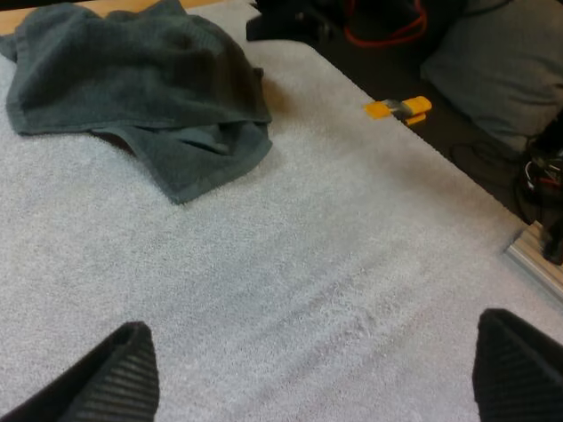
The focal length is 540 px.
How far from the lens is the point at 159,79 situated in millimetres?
560

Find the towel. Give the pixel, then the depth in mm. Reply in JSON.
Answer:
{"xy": [139, 88], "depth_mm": 549}

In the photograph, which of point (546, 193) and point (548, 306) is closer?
point (548, 306)

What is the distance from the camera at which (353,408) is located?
43.5 centimetres

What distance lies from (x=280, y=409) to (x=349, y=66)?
1.096m

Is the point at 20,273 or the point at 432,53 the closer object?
the point at 20,273

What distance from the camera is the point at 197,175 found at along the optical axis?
1.781 feet

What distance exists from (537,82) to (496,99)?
97 millimetres

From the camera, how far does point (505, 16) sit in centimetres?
123.6

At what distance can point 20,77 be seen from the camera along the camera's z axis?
0.541m

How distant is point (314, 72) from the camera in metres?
0.774

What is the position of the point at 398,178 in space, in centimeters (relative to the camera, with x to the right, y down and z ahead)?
(14.4, -4.1, 66.6)

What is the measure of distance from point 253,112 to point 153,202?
18.8 cm

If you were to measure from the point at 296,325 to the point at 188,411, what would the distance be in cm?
12.2

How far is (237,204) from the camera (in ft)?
1.801

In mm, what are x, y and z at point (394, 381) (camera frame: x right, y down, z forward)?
(97, 147, 464)

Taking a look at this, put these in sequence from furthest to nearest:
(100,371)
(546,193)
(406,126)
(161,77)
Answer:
(546,193)
(406,126)
(161,77)
(100,371)

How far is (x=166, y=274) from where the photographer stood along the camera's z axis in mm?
466
